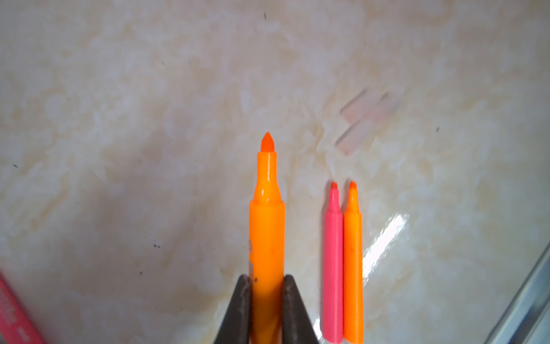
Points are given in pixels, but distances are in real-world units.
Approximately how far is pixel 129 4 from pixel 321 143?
27.9 cm

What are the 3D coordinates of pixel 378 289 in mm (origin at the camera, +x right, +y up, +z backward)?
(88, -94, -190)

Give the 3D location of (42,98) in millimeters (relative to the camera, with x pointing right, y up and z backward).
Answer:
(-263, 78, -224)

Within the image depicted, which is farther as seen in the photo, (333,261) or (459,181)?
(459,181)

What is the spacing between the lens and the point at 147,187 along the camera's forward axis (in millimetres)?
205

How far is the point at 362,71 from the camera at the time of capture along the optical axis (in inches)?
8.87

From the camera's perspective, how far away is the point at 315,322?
0.610 ft

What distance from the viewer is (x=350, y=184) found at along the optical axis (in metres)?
0.199

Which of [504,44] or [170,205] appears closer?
[170,205]

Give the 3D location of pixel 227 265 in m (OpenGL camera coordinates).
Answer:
(-0.044, -0.079, -0.193)

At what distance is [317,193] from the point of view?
0.204m

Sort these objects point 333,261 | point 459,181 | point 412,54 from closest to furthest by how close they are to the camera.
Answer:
point 333,261 → point 459,181 → point 412,54

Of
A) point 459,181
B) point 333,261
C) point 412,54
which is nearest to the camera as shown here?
point 333,261

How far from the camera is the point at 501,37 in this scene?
23.0 centimetres

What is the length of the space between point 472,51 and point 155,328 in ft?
1.300

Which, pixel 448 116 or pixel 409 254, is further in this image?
pixel 448 116

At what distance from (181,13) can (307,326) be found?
305 mm

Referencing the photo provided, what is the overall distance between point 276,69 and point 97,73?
203 mm

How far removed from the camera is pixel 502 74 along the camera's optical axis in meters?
0.223

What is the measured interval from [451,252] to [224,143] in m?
0.225

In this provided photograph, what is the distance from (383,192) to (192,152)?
18.8cm

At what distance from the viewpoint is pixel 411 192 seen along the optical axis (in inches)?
8.01

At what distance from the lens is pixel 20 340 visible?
171 mm
